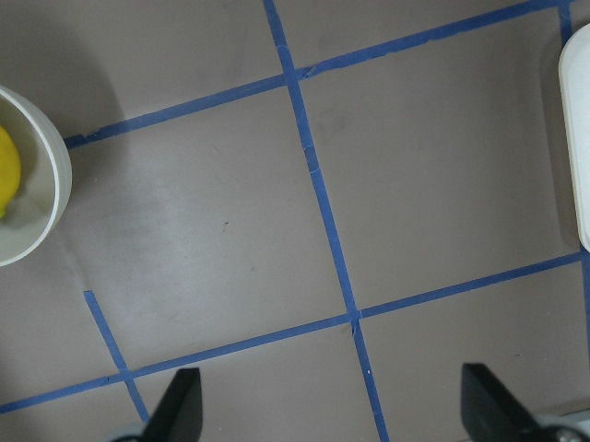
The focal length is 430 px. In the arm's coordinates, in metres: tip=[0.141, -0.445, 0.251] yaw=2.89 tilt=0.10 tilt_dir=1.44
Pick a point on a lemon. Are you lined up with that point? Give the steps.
Lemon: at (9, 154)
Going straight down, the gripper lands at: (306, 227)
Error right in the image ≈ -0.248 m
Error up in the image ≈ 0.077 m
Image right, in the arm's axes = (cos(yaw), sin(yaw)) = (cos(2.89), sin(2.89)) = (-0.969, 0.249)
Image up, in the arm's axes = (-sin(yaw), cos(yaw)) = (-0.249, -0.969)
Move = error right × image right + error up × image up = -0.248 × (-0.969, 0.249) + 0.077 × (-0.249, -0.969) = (0.221, -0.136) m
Target = tip + move = (0.141, -0.445) + (0.221, -0.136) = (0.362, -0.581) m
Length of the move = √(0.221² + (-0.136)²) = 0.259 m
Lined up (within 0.02 m)? 0.259 ≥ 0.02, so no
